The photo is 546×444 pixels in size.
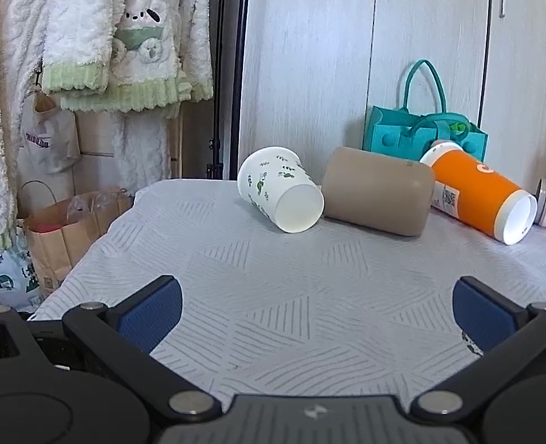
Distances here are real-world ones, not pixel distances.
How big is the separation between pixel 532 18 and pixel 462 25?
0.862 feet

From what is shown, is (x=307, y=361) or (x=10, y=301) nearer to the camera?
(x=307, y=361)

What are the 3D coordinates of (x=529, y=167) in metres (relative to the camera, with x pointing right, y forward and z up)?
(0.825, 1.183, 0.164)

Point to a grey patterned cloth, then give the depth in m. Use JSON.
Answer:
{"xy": [319, 285], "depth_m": 0.320}

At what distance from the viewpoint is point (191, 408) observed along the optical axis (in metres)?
0.06

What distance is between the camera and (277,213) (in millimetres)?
399

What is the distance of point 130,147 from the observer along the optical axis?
3.559 ft

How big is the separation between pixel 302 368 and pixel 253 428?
0.18 meters

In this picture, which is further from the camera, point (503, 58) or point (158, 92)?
point (503, 58)

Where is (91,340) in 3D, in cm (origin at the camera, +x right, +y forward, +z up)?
(-3.8, 8.1, -2.5)

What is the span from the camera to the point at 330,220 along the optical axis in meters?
0.44

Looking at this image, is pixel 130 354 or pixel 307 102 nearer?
pixel 130 354

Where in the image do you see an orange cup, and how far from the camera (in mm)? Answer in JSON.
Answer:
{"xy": [481, 199], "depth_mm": 413}

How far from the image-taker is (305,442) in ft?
0.18

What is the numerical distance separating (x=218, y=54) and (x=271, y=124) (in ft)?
0.99

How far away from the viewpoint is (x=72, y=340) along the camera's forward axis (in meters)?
0.09

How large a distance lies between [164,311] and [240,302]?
0.17 metres

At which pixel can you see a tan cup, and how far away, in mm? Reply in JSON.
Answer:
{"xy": [379, 199], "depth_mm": 398}

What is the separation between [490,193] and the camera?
0.41 m

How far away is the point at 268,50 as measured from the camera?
104.7cm
